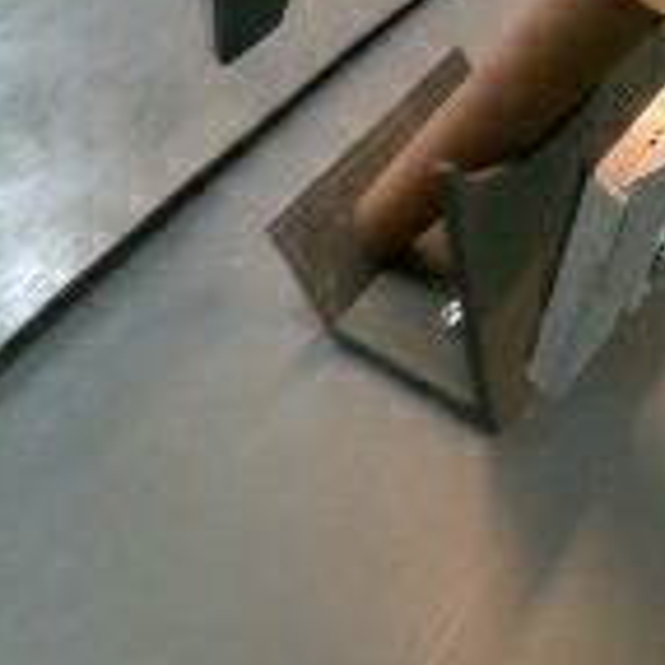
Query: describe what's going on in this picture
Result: a brown rod slants down into an open, dark channel-shaped bracket resting on a grey surface. parts of what looks like a gripper show at the top and right edges. a dark line runs diagonally across the upper left, with a shinier grey area beyond it.
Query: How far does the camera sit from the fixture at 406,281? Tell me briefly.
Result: Somewhere near 29.0 cm.
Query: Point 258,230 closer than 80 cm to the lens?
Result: yes
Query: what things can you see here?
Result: a brown rod, a dark u-shaped bracket, a grey surface, gripper parts
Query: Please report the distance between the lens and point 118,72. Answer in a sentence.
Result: I'd estimate 40.3 cm.
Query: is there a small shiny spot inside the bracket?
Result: yes, on its base
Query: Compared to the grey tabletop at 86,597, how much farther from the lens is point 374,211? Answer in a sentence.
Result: It's 3.8 cm deeper.
